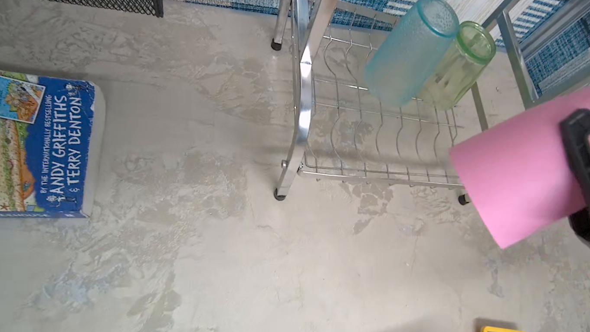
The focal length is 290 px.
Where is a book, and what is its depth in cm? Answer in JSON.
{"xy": [11, 140], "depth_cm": 27.5}
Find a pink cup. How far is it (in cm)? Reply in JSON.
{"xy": [525, 163], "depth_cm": 19.1}
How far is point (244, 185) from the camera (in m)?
0.37
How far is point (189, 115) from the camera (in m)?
0.37
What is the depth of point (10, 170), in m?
0.27
